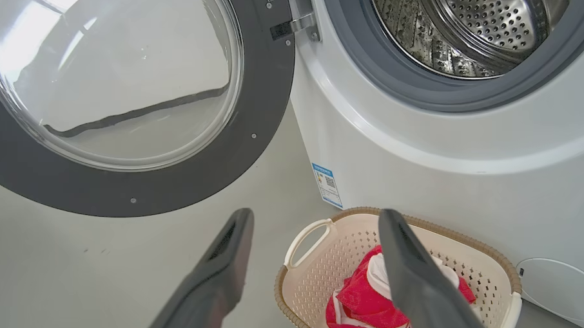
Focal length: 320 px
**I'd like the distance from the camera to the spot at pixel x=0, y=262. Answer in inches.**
40.9

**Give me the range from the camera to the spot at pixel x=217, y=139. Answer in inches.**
19.0

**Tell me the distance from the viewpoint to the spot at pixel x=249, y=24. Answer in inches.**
17.3

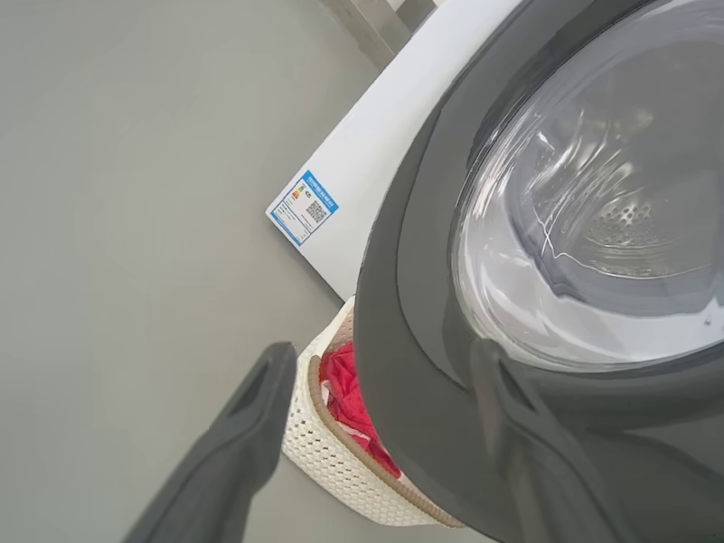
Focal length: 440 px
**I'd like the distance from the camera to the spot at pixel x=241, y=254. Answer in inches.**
28.7

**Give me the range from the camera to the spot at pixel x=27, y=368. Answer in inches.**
18.2

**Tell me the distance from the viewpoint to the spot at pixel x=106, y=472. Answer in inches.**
17.6

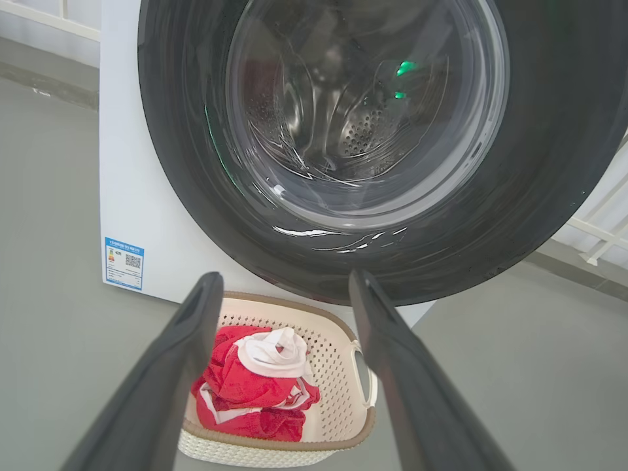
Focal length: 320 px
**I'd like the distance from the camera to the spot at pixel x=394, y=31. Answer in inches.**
14.3

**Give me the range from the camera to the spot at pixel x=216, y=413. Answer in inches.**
17.1

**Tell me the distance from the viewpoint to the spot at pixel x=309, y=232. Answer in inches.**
18.4

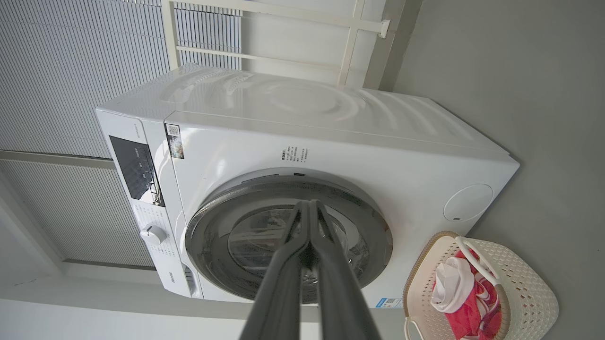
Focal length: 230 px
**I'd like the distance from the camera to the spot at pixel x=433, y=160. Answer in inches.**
17.3

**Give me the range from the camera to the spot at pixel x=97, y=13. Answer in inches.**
41.0

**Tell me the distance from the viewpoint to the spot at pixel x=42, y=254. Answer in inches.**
67.9

